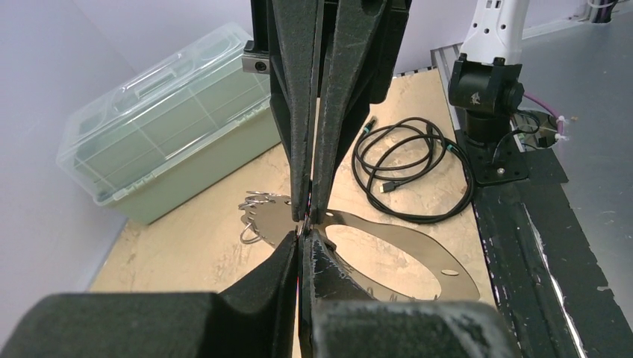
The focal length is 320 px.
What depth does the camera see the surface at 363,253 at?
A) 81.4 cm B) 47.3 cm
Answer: B) 47.3 cm
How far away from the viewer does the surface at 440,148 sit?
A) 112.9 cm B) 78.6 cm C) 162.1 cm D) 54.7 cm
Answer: D) 54.7 cm
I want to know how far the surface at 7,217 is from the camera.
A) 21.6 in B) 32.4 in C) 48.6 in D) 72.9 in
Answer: A) 21.6 in
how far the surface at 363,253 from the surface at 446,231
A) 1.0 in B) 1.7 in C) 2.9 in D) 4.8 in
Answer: D) 4.8 in
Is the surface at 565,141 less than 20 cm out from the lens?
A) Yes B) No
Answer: B) No
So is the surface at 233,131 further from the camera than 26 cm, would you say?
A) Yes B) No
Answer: A) Yes
